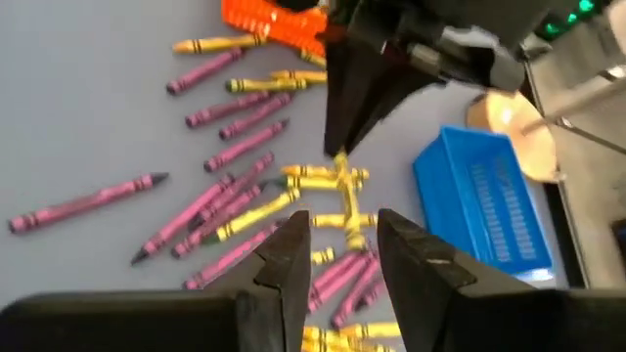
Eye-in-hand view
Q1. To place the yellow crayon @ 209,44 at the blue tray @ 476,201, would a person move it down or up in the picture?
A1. Down.

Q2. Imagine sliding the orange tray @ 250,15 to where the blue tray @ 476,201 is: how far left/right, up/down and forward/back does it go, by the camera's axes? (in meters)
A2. Right: 0.255 m, down: 0.182 m, forward: 0.084 m.

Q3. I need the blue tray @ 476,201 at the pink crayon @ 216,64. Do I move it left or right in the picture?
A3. Left.

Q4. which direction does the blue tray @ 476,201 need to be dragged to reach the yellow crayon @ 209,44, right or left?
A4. Left.

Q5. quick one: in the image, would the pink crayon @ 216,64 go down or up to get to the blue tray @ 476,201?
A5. Down.

